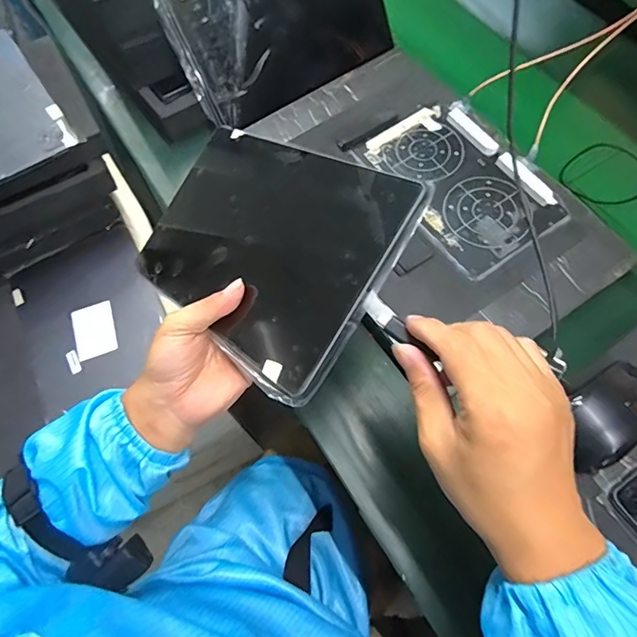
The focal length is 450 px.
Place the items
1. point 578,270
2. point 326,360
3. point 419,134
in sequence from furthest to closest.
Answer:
point 419,134
point 578,270
point 326,360

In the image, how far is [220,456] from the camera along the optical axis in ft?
2.915

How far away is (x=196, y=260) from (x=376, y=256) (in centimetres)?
17.7

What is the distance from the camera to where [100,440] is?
35.2cm

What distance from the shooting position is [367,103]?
0.534 metres

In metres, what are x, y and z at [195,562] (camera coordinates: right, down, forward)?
(-0.138, 0.273, 0.499)

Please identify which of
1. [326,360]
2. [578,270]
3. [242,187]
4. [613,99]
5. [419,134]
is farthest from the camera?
[613,99]

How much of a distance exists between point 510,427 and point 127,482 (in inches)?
11.54

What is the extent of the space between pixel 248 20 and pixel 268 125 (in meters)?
0.115

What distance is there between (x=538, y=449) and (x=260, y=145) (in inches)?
12.65

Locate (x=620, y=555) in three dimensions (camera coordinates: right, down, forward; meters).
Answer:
(0.168, 0.132, 0.249)

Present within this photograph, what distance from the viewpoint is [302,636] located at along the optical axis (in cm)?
40.8

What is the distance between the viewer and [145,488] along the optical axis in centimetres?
36.4

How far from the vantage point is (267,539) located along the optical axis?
1.742 feet

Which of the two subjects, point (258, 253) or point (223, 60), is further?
point (223, 60)

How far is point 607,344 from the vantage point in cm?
41.9

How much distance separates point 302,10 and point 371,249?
39.7 cm

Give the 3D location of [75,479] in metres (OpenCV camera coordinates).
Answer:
(-0.186, 0.124, 0.342)

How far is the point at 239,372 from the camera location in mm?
373

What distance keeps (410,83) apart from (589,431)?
1.425 feet

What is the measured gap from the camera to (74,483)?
0.341 m

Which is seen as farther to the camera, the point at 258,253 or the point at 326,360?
the point at 258,253

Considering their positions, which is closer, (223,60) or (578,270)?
(578,270)
